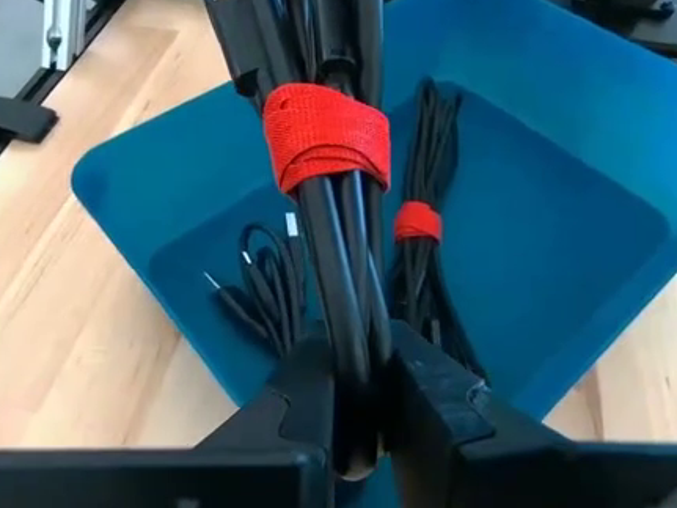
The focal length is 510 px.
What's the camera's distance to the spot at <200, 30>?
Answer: Approximately 37.2 centimeters
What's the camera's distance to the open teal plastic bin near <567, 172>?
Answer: Approximately 29.5 centimeters
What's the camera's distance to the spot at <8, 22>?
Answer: Approximately 156.2 centimeters
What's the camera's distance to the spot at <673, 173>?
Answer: Approximately 26.6 centimeters
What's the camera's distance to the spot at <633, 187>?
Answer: Approximately 28.5 centimeters
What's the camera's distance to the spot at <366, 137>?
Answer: Approximately 9.6 centimeters
